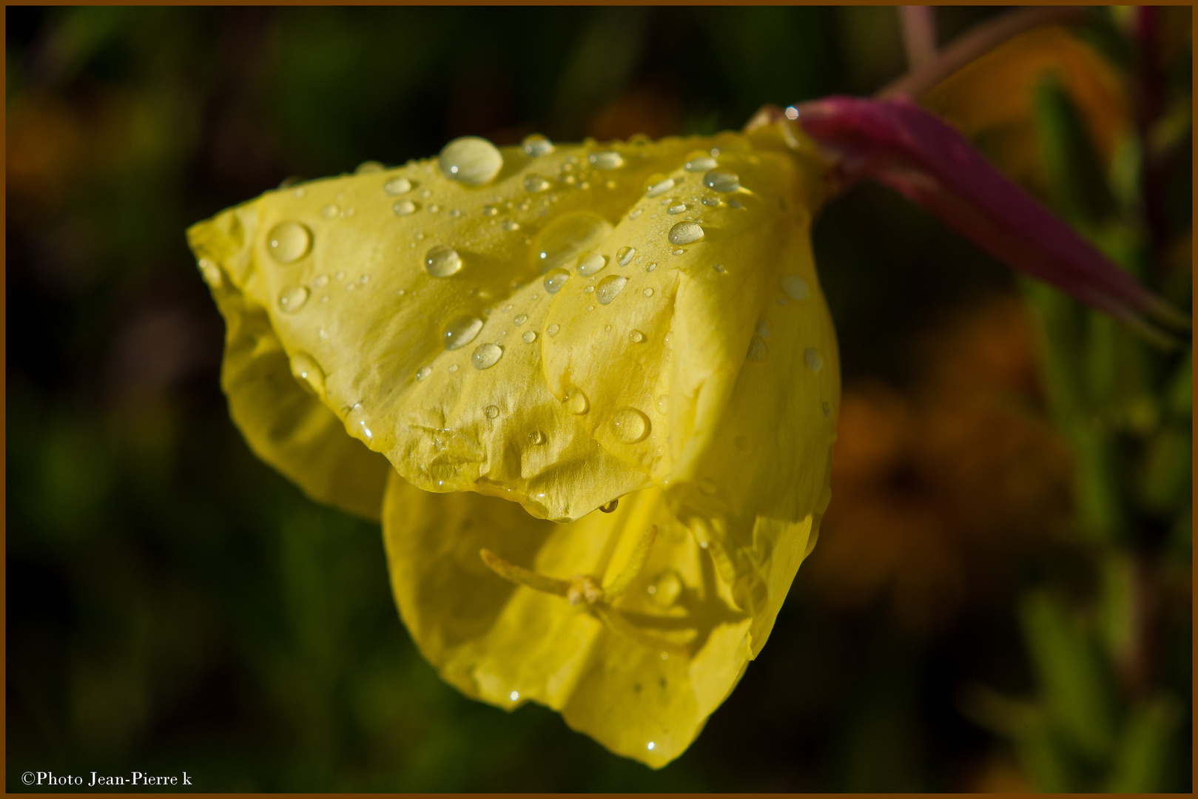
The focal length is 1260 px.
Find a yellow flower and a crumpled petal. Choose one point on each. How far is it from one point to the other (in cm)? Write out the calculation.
Yellow flower: at (553, 402), depth ≈ 7.2 cm
Crumpled petal: at (559, 636), depth ≈ 8.9 cm
Gap in the image plane ≈ 1.7 cm
Depth gap = 8.9 − 7.2 = 1.7 cm
Straight-line distance = √(gap in the image plane² + depth gap²) = √(1.7² + 1.7²) = 2.4 cm
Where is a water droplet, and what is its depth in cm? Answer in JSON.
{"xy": [568, 239], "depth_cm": 8.0}
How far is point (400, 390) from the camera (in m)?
0.07
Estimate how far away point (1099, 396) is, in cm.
10.3
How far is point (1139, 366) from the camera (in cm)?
9.9
